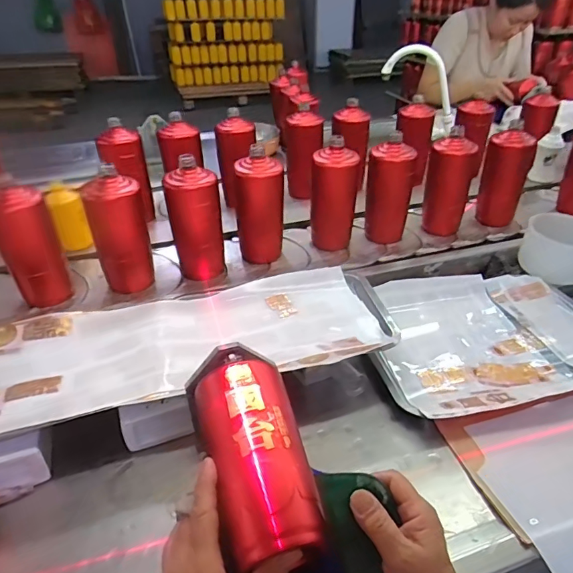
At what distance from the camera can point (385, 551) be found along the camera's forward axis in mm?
332

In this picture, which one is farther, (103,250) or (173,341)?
(103,250)

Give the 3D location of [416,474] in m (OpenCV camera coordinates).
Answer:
(0.140, 0.204, 0.482)

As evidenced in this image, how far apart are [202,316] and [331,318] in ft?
0.59

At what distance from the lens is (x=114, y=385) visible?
1.746ft

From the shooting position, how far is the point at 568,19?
5.431 ft

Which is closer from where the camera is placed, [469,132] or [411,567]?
[411,567]

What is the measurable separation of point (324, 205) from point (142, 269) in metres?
0.33

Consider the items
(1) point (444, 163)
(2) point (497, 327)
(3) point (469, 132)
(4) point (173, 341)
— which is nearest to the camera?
(4) point (173, 341)

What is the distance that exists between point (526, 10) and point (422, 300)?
1230 millimetres

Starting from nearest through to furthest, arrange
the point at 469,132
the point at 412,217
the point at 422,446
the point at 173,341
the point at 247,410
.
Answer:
1. the point at 247,410
2. the point at 422,446
3. the point at 173,341
4. the point at 412,217
5. the point at 469,132

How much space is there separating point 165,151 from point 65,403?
1.858ft

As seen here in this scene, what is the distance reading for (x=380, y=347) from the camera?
554 mm

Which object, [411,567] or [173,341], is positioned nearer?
[411,567]

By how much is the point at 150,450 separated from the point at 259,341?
0.604 ft

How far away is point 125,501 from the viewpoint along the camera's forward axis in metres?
0.47

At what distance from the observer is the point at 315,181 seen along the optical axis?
2.712ft

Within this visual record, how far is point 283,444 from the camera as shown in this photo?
1.223ft

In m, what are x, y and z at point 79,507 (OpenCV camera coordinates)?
(-0.207, 0.222, 0.461)

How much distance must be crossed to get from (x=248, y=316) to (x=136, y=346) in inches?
5.97

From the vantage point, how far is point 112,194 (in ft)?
2.25

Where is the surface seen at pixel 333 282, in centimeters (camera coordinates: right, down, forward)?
(7.4, -0.5, 71.2)

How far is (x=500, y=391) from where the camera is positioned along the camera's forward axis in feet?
1.82
